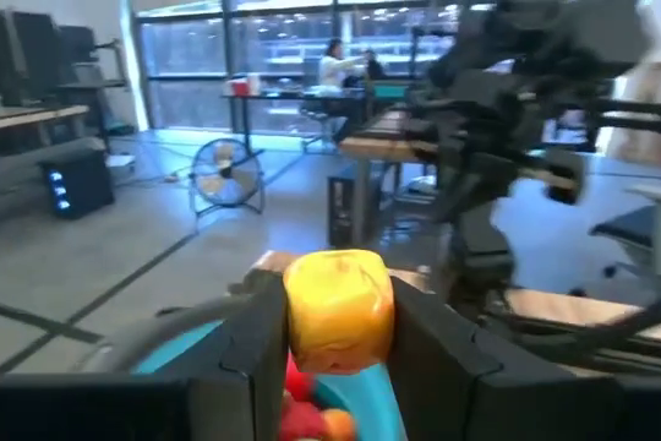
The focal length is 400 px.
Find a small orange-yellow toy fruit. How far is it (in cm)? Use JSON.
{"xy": [336, 310], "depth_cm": 8.5}
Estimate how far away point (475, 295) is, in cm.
56.2
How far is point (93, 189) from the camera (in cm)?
338.2
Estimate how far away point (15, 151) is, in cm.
313.7
